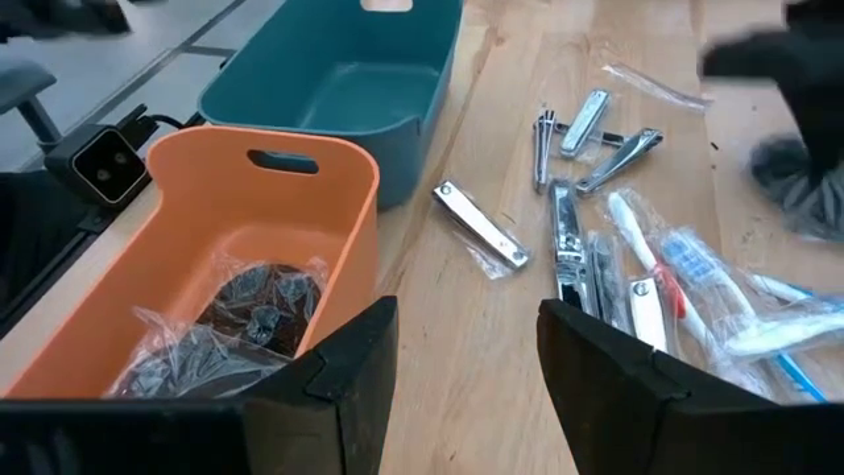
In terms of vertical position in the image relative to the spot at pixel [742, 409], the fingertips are further up.
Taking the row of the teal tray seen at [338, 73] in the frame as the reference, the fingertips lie below it.
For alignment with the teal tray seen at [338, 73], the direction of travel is left.
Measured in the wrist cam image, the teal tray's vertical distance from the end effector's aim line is 0.062 m up.
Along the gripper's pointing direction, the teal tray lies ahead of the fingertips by 0.338 m.
